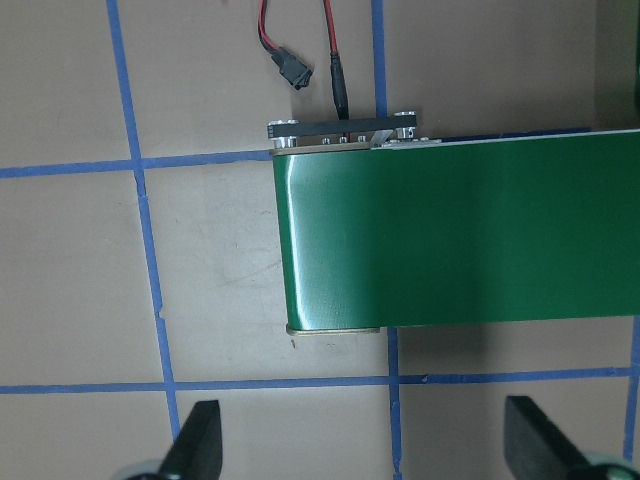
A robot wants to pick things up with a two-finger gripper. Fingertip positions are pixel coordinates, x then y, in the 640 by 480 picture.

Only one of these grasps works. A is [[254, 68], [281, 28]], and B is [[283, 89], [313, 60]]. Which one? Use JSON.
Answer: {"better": "B", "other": "slips"}

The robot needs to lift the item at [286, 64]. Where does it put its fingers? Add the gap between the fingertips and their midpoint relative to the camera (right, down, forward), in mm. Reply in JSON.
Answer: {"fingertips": [[276, 87], [304, 49]], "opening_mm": 42, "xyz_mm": [-29, -158, 422]}

